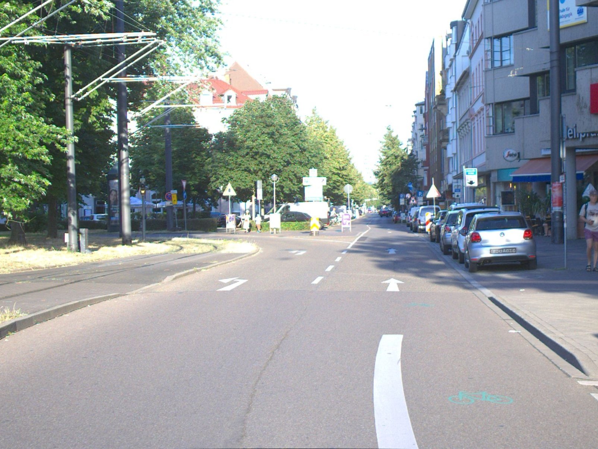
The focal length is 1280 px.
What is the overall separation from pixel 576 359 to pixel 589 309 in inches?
241

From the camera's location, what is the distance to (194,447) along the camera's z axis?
328 inches

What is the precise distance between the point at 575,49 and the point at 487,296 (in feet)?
93.0

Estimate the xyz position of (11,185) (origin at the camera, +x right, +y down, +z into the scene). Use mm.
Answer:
(-8305, -1116, 36979)

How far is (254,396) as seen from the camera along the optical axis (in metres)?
10.6

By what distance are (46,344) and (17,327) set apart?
83 centimetres

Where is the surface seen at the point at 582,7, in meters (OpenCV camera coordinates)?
(10.57, -8.03, 47.84)

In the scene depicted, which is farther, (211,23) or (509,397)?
(211,23)

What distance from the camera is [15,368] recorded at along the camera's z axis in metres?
12.3

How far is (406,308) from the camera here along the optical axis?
20.4m

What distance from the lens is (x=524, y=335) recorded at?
15.9 m

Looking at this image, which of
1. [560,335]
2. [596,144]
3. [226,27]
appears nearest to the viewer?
[560,335]

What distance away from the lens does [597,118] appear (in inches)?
1540

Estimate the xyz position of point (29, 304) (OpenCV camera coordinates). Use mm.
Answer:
(-4282, 1266, 20314)

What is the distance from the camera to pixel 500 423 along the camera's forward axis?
9.18m

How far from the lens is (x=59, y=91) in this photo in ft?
148

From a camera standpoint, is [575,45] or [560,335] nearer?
[560,335]

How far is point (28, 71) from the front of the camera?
3615 centimetres

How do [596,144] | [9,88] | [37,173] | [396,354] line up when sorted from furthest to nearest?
[596,144], [37,173], [9,88], [396,354]

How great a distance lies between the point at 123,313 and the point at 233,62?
186 ft

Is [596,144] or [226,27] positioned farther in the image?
[226,27]

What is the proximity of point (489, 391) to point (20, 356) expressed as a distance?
16.9 feet

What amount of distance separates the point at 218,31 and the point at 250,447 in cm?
6717
